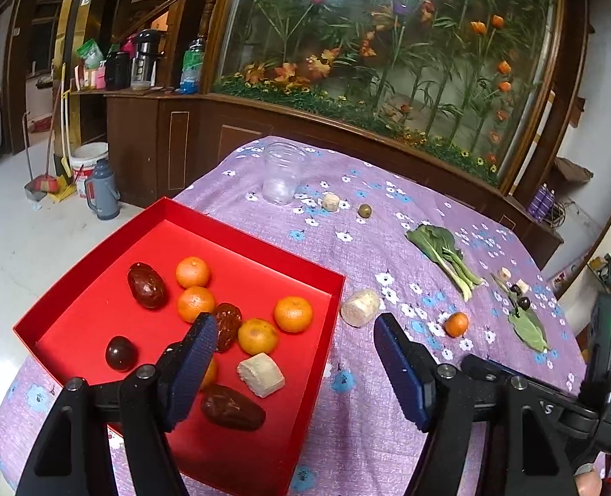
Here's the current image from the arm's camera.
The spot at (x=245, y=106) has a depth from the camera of 120.9 centimetres.
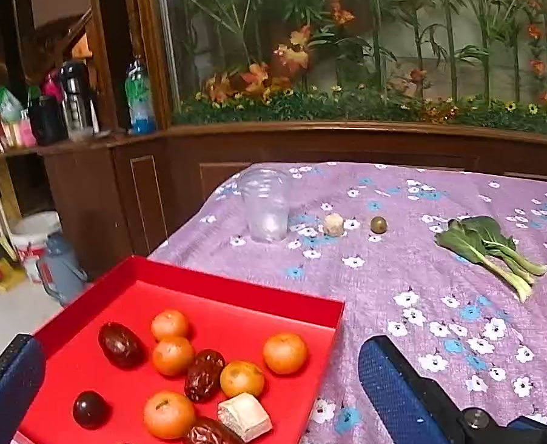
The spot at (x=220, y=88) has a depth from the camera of 145.9 centimetres.
